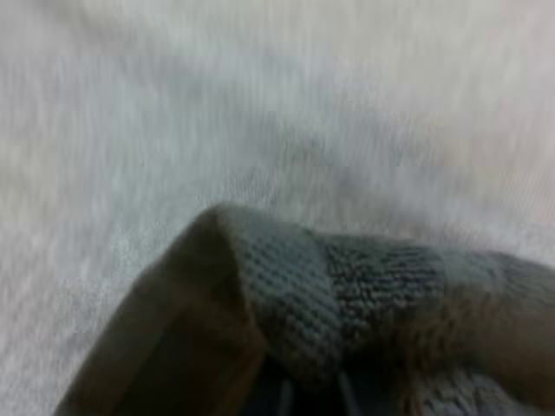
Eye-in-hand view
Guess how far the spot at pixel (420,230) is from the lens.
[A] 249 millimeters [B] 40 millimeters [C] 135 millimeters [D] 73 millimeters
A
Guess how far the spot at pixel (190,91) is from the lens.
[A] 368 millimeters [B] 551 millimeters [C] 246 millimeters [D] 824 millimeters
C
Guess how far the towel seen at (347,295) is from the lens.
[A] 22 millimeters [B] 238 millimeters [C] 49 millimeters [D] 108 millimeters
D
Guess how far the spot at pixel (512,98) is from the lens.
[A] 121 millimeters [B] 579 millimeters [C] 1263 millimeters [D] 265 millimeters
D
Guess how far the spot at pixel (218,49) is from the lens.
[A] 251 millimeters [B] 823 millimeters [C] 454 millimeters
A
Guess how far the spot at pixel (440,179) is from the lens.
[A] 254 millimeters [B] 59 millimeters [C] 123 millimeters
A
